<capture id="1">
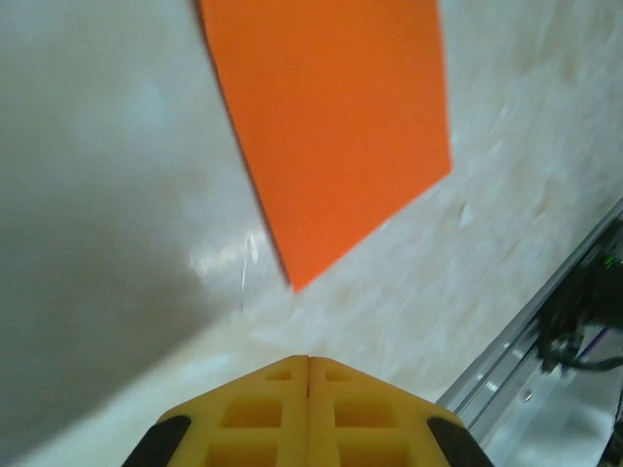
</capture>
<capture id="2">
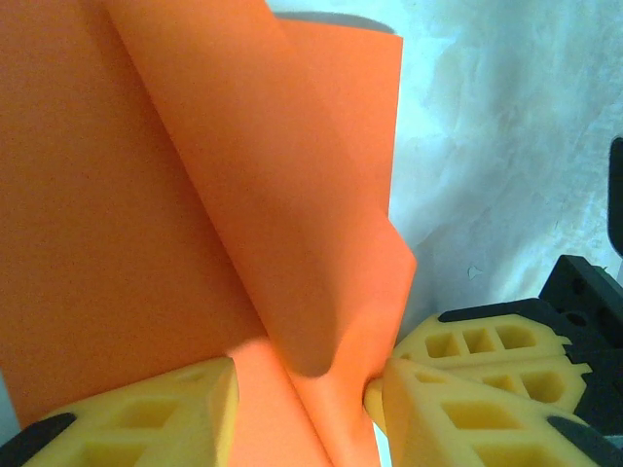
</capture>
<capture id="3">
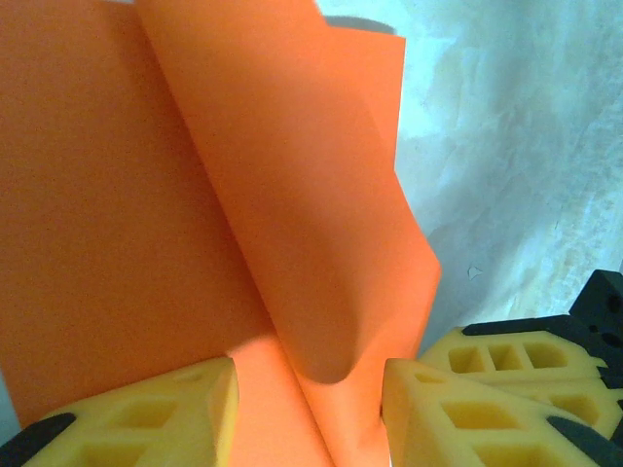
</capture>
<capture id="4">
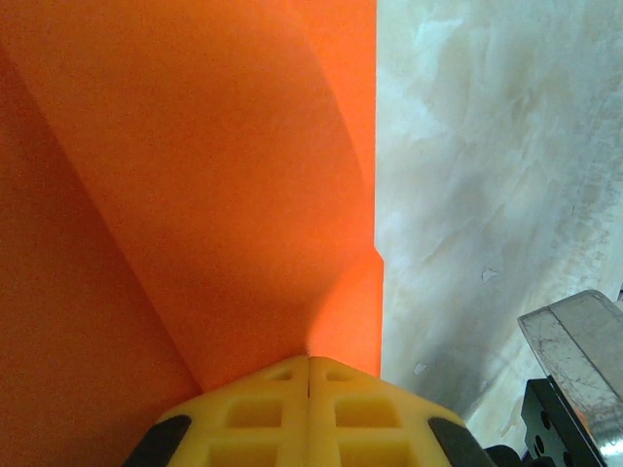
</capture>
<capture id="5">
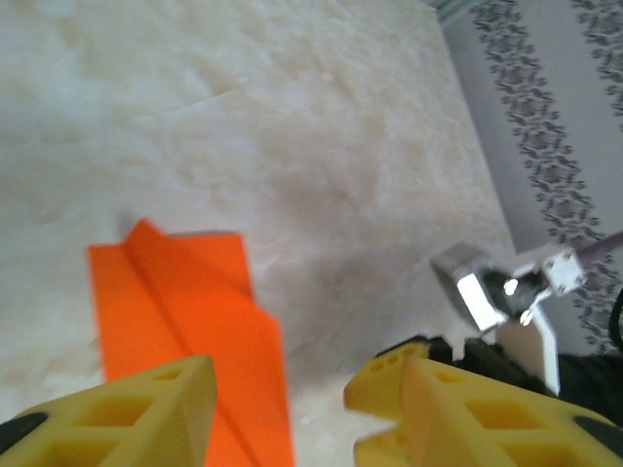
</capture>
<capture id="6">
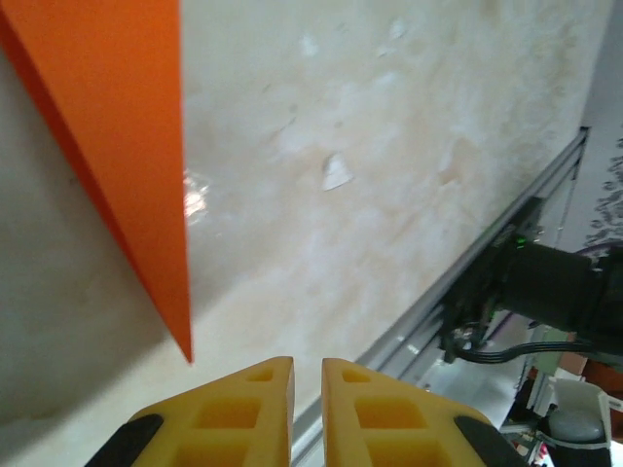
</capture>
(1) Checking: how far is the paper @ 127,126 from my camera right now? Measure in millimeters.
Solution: About 76 mm from the camera.
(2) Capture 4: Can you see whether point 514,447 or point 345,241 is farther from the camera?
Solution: Looks like point 514,447.
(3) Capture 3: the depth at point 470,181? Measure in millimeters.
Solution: The camera is 152 mm from point 470,181.
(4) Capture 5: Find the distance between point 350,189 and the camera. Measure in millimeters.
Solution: Around 366 mm.
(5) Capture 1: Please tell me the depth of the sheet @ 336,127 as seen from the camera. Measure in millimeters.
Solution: I'd say 122 mm.
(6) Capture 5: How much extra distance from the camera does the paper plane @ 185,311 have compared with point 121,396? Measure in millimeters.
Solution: Around 146 mm, I think.
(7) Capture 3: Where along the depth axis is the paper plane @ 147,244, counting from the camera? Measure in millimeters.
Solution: The depth is 71 mm.
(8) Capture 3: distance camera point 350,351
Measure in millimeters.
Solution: Roughly 104 mm.
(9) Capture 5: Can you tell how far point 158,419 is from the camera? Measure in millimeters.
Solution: Its depth is about 63 mm.
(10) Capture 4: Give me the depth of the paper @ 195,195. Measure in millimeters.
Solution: Maybe 62 mm.
